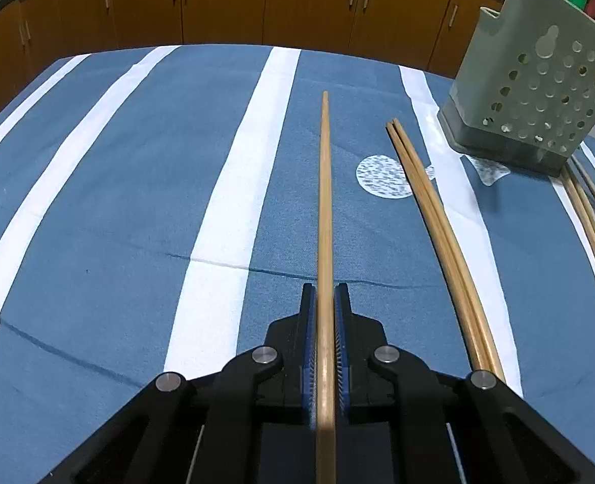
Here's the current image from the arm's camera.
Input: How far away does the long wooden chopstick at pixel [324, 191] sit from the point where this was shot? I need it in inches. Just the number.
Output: 6.6
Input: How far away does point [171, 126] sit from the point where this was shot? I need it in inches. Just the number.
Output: 7.7
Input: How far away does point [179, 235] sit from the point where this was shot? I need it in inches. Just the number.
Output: 5.8
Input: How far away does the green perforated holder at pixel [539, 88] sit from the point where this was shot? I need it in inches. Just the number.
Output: 6.0
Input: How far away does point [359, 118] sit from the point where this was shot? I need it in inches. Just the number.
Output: 8.6
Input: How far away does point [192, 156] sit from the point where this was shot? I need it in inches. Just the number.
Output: 7.1
